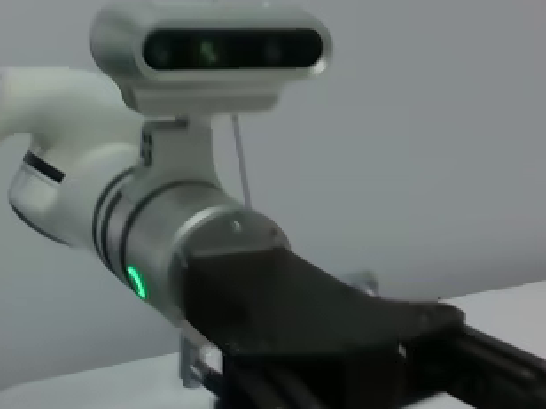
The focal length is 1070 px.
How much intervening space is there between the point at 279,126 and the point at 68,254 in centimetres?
19.4

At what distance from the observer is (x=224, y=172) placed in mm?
849

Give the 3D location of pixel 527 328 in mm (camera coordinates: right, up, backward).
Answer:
(185, -90, -804)

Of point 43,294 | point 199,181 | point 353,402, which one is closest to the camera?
point 353,402

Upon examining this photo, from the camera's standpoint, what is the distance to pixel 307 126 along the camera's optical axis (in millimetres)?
854

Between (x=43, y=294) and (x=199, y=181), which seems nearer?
(x=199, y=181)

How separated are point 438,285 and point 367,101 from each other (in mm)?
167

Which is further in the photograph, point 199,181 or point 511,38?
point 511,38

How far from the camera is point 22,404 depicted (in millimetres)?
776

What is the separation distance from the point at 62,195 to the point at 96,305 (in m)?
0.32

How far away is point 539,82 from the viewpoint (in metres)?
0.89

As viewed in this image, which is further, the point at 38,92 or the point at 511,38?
the point at 511,38

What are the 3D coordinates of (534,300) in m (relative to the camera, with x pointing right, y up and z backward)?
(0.204, -0.075, -0.864)

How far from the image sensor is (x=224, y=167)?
2.784 feet

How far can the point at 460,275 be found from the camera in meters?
0.91

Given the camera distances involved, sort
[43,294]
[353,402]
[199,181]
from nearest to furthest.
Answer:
1. [353,402]
2. [199,181]
3. [43,294]

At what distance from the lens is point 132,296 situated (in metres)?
0.84

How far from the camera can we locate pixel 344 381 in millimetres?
376

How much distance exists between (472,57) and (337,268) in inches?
7.89

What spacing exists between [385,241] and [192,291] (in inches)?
18.54

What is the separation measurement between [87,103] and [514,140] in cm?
45.7

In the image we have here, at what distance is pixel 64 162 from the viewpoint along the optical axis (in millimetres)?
538

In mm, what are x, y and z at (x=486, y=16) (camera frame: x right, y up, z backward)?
(169, 149, -868)
